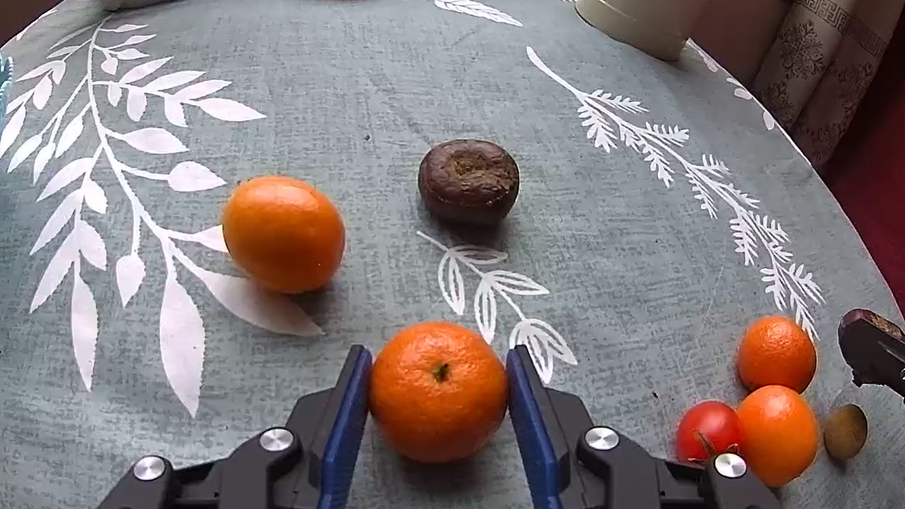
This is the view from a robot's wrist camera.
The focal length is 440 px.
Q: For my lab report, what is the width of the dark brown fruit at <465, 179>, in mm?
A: 40 millimetres
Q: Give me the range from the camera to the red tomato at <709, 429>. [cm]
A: 12.1 centimetres
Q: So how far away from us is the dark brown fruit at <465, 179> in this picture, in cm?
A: 16.8 centimetres
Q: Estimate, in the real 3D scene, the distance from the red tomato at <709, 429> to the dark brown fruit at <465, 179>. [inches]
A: 5.2 inches
